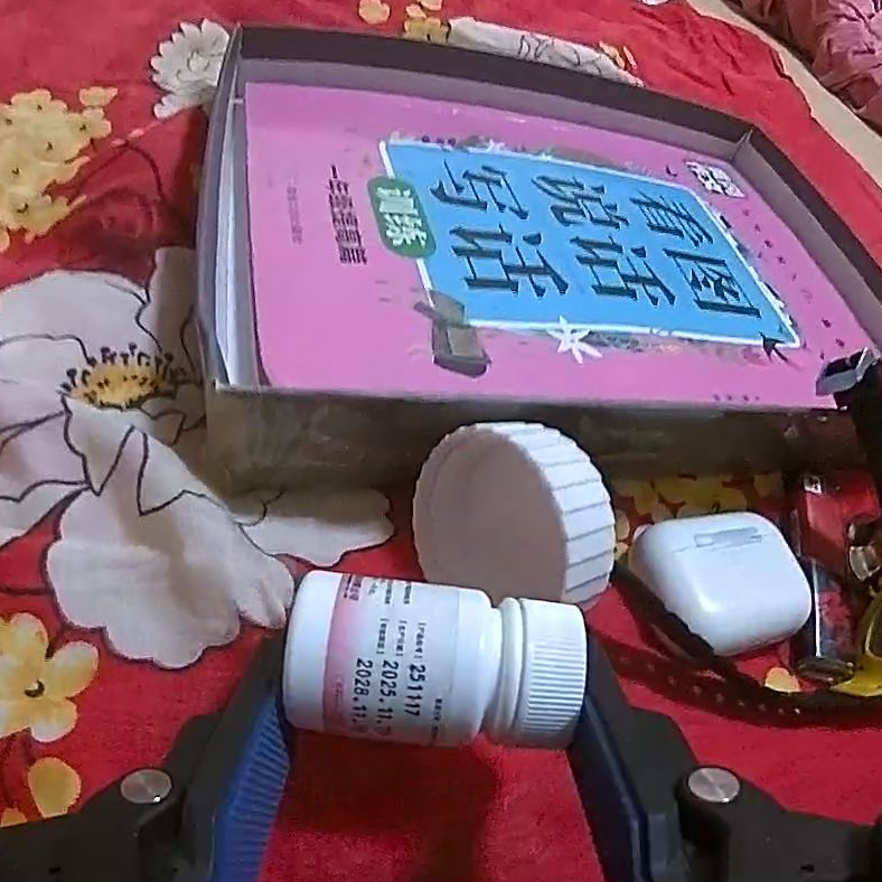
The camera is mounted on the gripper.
Input: can you tell me if the white pill bottle is down or up from the white ribbed cap @ <510, 504> in the picture?
Options: down | up
Output: down
Input: If the gripper fingers can only open to 60mm, is the white pill bottle too wide to fit between them?
Options: No | Yes
Output: No
